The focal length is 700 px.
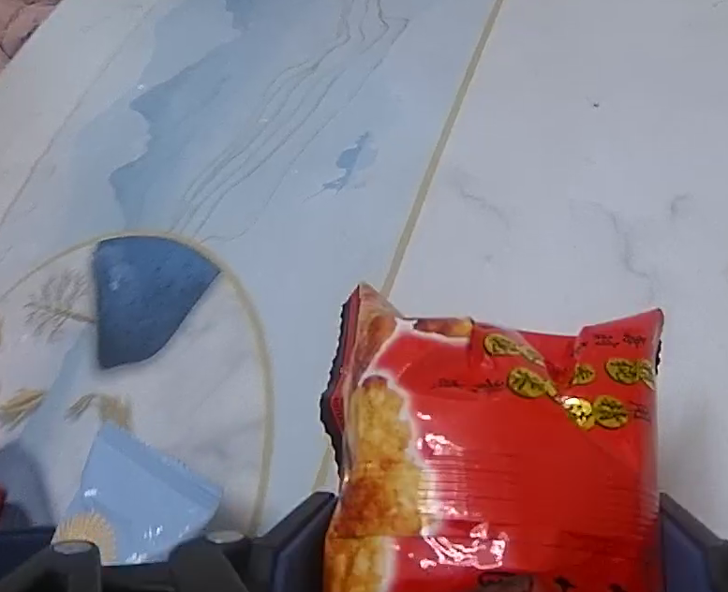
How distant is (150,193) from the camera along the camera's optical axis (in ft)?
1.188

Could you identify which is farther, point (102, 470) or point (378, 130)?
point (378, 130)

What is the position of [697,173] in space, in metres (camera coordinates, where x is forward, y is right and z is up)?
(0.245, 0.127, 0.049)

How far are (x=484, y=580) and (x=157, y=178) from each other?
315mm

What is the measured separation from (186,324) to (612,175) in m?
0.188

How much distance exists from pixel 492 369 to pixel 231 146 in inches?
10.49

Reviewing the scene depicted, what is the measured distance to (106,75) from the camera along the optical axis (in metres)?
0.466

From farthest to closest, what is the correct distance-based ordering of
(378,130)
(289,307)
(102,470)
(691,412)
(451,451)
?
(378,130), (289,307), (102,470), (691,412), (451,451)

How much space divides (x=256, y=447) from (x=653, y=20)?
0.266 meters

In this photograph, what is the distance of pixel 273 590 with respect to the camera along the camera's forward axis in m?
0.098

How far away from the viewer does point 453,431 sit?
4.55 inches

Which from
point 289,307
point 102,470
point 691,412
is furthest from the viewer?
point 289,307

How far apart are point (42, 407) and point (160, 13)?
12.66 inches

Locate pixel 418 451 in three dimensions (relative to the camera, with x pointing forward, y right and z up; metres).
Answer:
(0.115, 0.009, -0.026)

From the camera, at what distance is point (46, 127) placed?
46.0 cm

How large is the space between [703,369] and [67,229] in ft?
1.095

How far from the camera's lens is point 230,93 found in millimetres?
385

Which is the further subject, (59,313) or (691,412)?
(59,313)

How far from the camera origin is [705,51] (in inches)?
11.00

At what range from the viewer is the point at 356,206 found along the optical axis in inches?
11.76

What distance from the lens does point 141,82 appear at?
0.436 m

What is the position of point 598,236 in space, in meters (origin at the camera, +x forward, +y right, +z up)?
(0.246, 0.085, 0.023)
